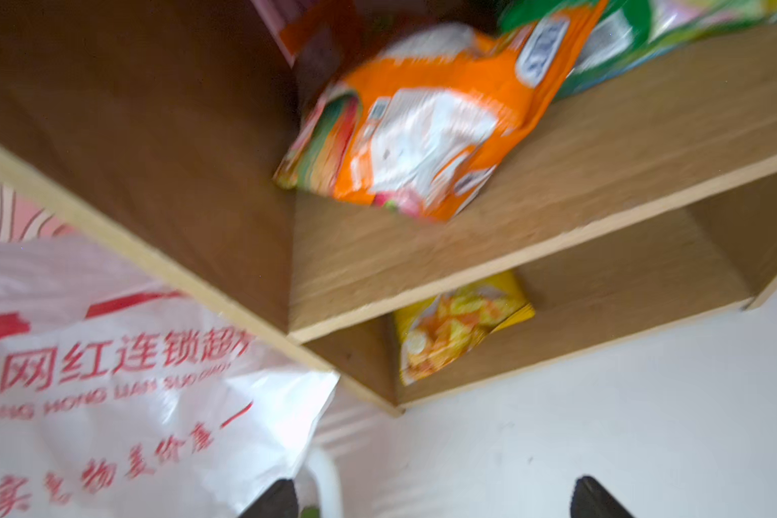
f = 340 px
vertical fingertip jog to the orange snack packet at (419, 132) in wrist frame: Up 82 millimetres.
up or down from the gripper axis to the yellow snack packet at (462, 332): Down.
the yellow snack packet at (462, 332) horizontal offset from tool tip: Right 27 millimetres.
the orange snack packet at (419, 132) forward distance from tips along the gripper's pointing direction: 121 millimetres.
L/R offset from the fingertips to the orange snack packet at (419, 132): Left 5 millimetres.
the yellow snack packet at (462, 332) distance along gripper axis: 190 millimetres.
